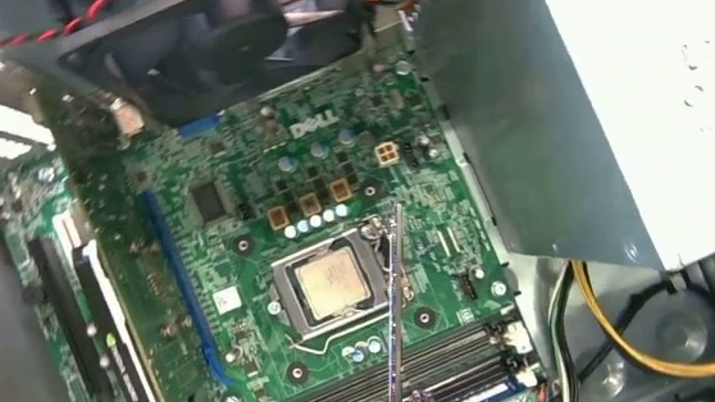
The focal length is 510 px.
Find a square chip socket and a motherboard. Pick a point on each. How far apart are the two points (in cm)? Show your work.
Square chip socket: at (331, 283), depth ≈ 27.2 cm
Motherboard: at (200, 260), depth ≈ 27.8 cm
Difference across the image ≈ 7.3 cm
Depth difference = 27.8 - 27.2 = 0.6 cm
Straight-line distance = √(difference across the image² + depth difference²) = √(7.3² + 0.6²) = 7.3 cm
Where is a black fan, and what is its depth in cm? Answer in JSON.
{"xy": [242, 17], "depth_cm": 16.6}
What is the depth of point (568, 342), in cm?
28.8
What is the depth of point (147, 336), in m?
0.212
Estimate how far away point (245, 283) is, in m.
0.278
